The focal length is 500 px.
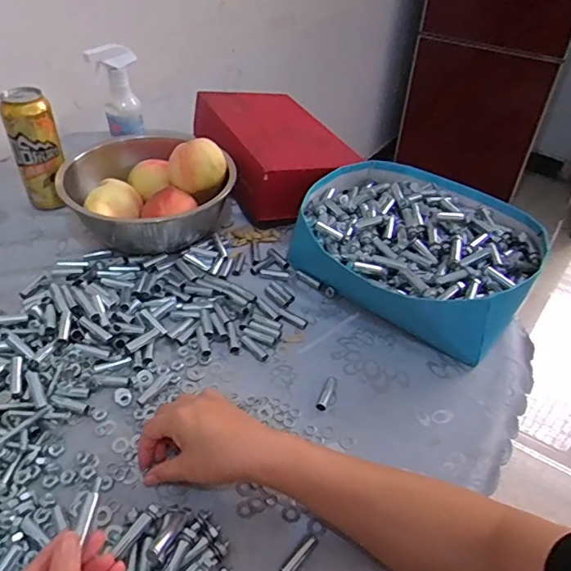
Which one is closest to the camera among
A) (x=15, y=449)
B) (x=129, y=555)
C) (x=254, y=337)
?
(x=129, y=555)

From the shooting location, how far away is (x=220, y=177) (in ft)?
2.324

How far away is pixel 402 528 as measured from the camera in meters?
0.389

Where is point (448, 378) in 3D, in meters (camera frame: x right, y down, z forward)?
(0.184, 0.105, 0.567)

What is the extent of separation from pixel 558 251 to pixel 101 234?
2003 millimetres

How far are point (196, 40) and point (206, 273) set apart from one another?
0.735 meters

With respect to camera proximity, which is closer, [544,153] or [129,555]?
[129,555]

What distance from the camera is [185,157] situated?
0.683m

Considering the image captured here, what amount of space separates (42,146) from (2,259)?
0.555ft

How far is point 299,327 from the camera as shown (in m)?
0.610

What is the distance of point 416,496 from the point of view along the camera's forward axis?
39.4 centimetres

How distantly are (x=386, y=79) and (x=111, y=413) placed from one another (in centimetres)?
196.5

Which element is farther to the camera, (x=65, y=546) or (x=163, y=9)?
(x=163, y=9)

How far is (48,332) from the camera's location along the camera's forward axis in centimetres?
53.8

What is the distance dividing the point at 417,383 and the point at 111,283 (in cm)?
38.5

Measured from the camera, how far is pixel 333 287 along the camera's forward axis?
653 mm

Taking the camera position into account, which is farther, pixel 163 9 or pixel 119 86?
pixel 163 9

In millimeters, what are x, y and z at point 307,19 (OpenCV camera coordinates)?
(78, -921, 1740)

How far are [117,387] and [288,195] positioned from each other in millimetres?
349

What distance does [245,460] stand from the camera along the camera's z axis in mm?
408

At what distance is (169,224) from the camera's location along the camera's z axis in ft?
2.216

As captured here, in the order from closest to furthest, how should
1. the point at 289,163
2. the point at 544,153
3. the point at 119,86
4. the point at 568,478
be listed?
1. the point at 289,163
2. the point at 119,86
3. the point at 568,478
4. the point at 544,153

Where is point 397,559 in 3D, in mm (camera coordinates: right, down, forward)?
(86, 212, 389)
